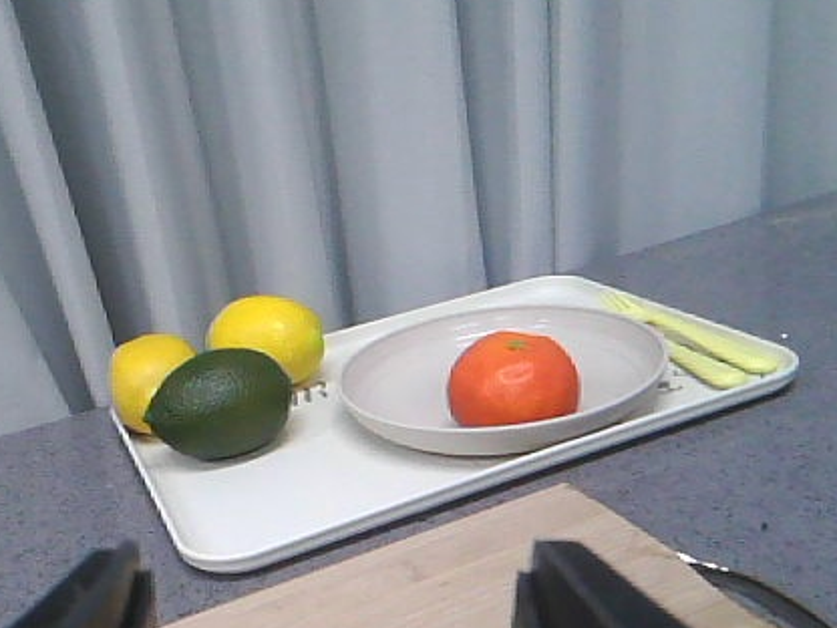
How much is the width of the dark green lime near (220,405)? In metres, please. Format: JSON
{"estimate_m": 0.081}

